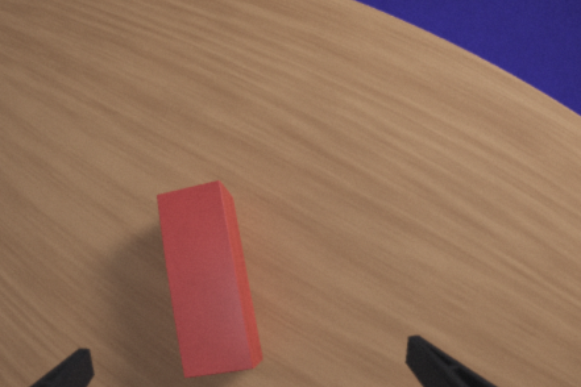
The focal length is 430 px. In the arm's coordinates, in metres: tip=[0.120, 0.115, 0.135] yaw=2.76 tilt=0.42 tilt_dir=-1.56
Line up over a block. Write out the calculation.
Block: pixel (208, 281)
Going straight down, the gripper lands at: (284, 334)
Offset right in the image ≈ -0.035 m
Offset up in the image ≈ 0.031 m
Image right, in the arm's axes = (cos(yaw), sin(yaw)) = (cos(2.76), sin(2.76)) = (-0.928, 0.372)
Image up, in the arm's axes = (-sin(yaw), cos(yaw)) = (-0.372, -0.928)
Move = offset right × image right + offset up × image up = -0.035 × (-0.928, 0.372) + 0.031 × (-0.372, -0.928) = (0.021, -0.042) m
New position = tip + move = (0.120, 0.115) + (0.021, -0.042) = (0.141, 0.073) m
Distance to move = √(0.021² + (-0.042)²) = 0.047 m
Lined up before moving (within 0.02 m)? 0.047 ≥ 0.02, so no
